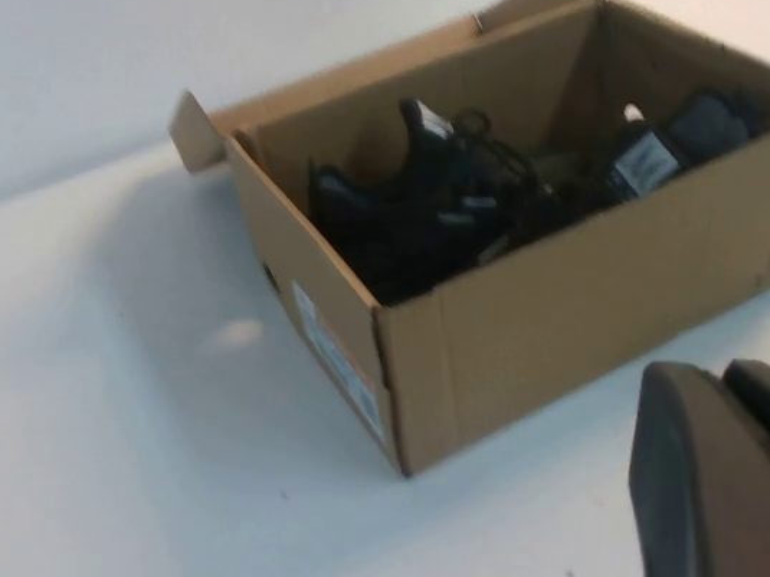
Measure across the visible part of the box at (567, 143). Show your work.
Real size ≈ 33.5 cm
Opposite edges: (280, 294), (739, 53)
Apparent size = sqrt((739 - 280)^2 + (294 - 53)^2) = 518 px
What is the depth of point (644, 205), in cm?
46.9
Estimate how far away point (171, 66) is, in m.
0.807
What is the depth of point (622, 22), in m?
0.643
